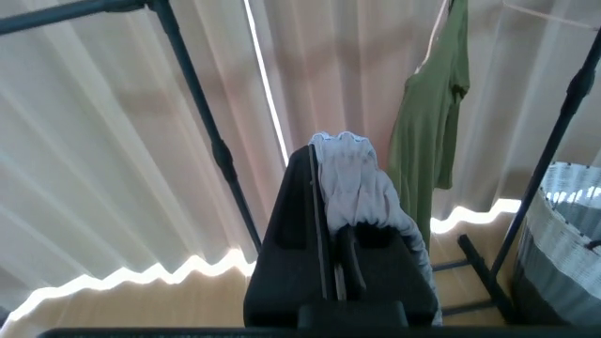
Comparing how far the surface at (x=398, y=21) and the surface at (x=70, y=277) are from the camera, the farther is the surface at (x=70, y=277).
From the viewpoint of this photo, the surface at (x=486, y=307) is 1056 mm away.
From the look of it, the surface at (x=215, y=238) is 1237 mm from the camera.
